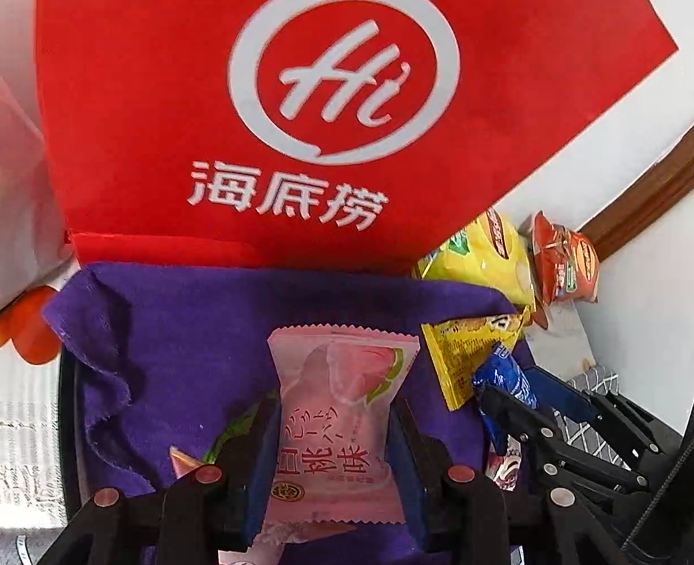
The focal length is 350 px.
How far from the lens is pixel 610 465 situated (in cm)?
11.4

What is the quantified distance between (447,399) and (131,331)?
223 mm

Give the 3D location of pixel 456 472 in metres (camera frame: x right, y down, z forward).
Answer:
(0.028, 0.046, 0.073)

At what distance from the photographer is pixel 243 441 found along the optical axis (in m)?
0.09

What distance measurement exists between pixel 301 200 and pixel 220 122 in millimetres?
58

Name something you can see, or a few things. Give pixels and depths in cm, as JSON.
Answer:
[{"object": "purple cloth", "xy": [204, 335], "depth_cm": 19.0}, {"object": "pink peach snack packet", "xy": [339, 414], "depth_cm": 10.8}]

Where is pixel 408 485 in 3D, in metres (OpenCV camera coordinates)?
(0.017, 0.054, 0.081)

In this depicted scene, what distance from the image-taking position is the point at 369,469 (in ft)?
0.34

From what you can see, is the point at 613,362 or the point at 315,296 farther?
the point at 613,362

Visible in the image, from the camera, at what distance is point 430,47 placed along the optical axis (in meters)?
0.10

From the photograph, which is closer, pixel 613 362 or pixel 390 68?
pixel 390 68

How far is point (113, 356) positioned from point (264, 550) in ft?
0.39

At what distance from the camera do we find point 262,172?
0.466 feet

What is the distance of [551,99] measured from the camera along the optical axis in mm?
118

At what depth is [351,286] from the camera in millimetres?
223

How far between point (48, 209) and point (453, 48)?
215 mm

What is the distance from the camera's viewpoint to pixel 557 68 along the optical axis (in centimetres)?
10.3
